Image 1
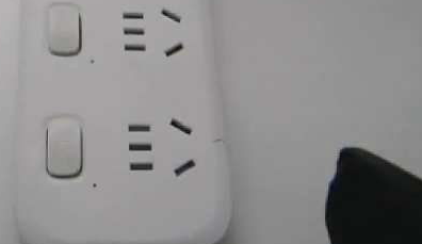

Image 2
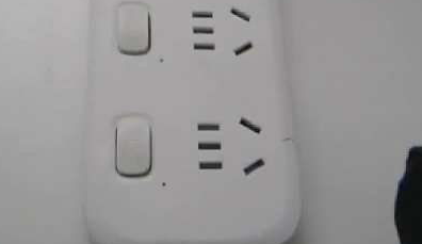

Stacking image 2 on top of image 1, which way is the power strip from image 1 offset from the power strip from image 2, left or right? Left.
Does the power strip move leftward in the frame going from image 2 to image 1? Yes.
